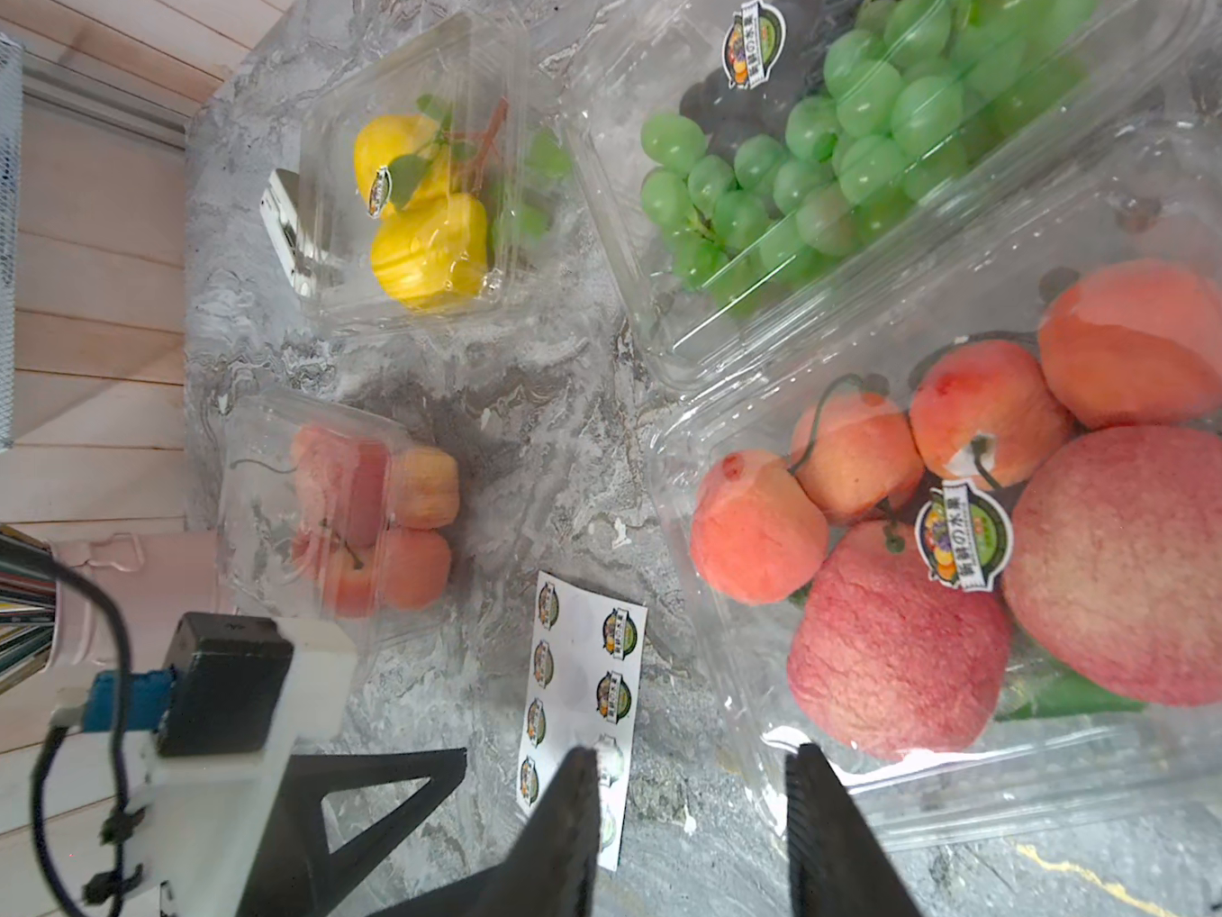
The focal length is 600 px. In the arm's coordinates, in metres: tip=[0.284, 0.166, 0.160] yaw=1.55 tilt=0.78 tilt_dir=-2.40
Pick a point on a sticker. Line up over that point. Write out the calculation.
Sticker: at (963, 528)
Where the gripper would land: (882, 652)
Offset right in the image ~ 0.024 m
Offset up in the image ~ 0.034 m
Image right, in the arm's axes = (cos(yaw), sin(yaw)) = (cos(1.55), sin(1.55)) = (0.021, 1.000)
Image up, in the arm's axes = (-sin(yaw), cos(yaw)) = (-1.000, 0.021)
Move = offset right * image right + offset up * image up = 0.024 * (0.021, 1.000) + 0.034 * (-1.000, 0.021) = (-0.033, 0.025) m
Goal = tip + move = (0.284, 0.166) + (-0.033, 0.025) = (0.251, 0.191) m
Length of the move = sqrt((-0.033)**2 + 0.025**2) = 0.041 m
Lined up before the move (within 0.02 m)? 0.041 >= 0.02, so no
